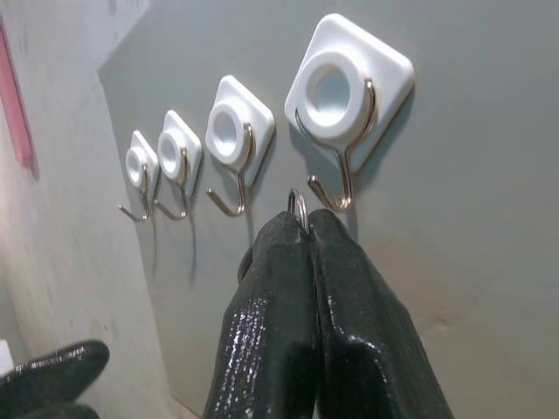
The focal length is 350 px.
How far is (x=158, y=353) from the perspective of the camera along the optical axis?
0.338 metres

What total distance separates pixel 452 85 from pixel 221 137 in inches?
4.32

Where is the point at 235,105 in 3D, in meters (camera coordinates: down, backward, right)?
(-0.045, -0.162, -0.021)

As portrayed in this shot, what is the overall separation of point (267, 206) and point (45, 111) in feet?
1.441

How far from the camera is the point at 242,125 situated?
6.19 inches

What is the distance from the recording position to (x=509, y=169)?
0.297ft

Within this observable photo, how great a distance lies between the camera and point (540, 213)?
0.288ft

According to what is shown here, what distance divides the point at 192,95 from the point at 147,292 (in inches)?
8.31

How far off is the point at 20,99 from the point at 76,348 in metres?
0.555

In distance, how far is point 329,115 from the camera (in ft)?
0.403

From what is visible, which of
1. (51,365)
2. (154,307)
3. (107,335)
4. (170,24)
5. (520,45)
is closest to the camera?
(520,45)

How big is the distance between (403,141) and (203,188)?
131mm

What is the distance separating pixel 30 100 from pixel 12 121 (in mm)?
100

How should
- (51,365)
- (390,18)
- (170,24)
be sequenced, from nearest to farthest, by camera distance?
(390,18)
(51,365)
(170,24)

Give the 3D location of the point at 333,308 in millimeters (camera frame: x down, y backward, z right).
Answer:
(18, -61, 9)

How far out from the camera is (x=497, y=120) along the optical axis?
0.090m

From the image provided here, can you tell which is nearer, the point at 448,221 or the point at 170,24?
the point at 448,221

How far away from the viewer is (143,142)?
9.89 inches

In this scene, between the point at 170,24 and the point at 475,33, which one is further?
the point at 170,24

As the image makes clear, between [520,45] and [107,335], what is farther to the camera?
[107,335]

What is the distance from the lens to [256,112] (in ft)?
0.502

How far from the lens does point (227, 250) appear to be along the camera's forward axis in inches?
7.96

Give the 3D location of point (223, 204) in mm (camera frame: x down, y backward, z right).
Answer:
(0, -195, -32)
